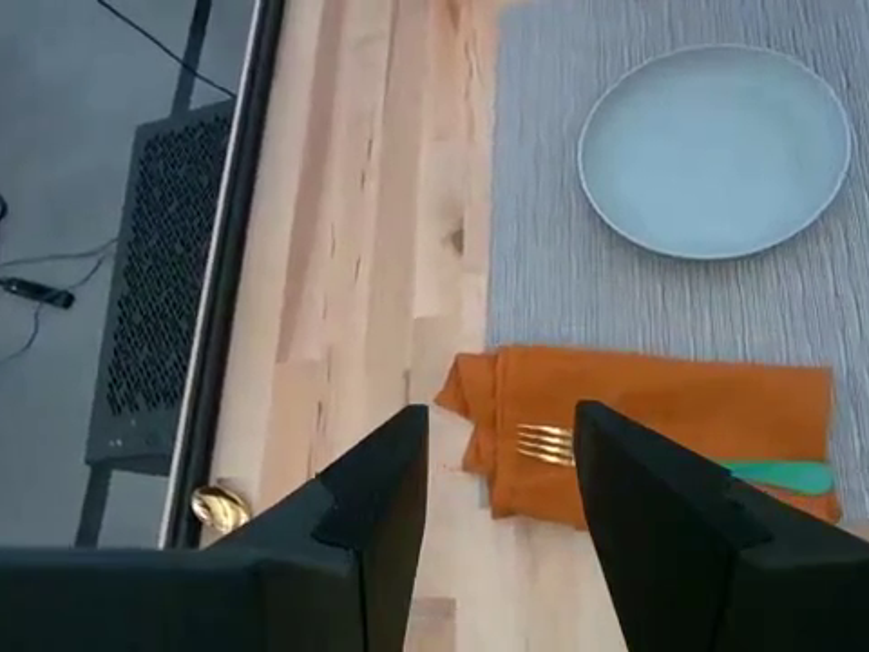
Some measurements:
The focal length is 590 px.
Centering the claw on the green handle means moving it 22 cm to the right and 16 cm down.
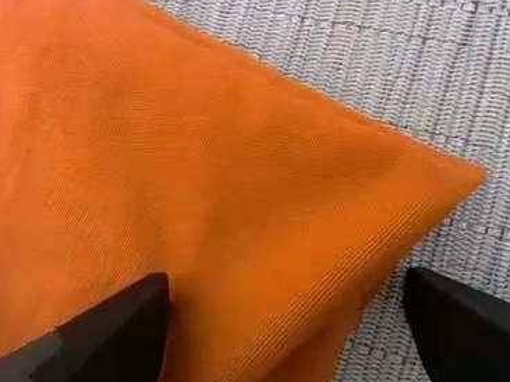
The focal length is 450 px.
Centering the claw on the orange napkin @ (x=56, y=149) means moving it 6 cm to the left and 3 cm up.
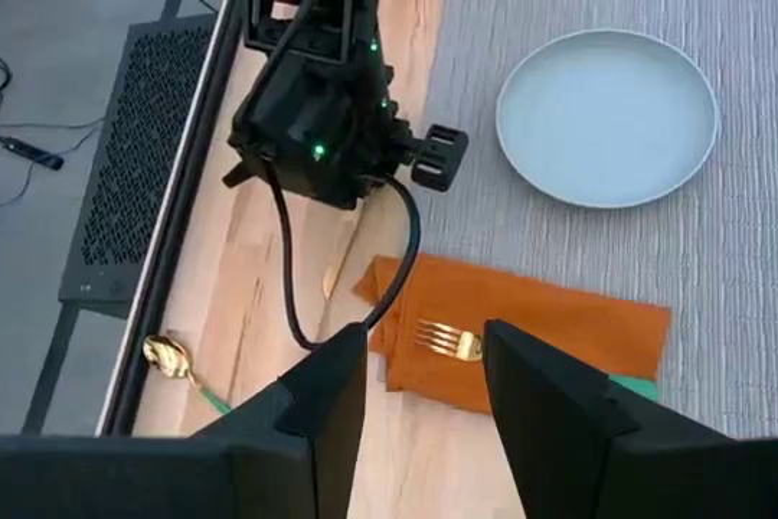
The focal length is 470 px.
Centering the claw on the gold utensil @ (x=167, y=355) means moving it 23 cm to the left and 19 cm down.
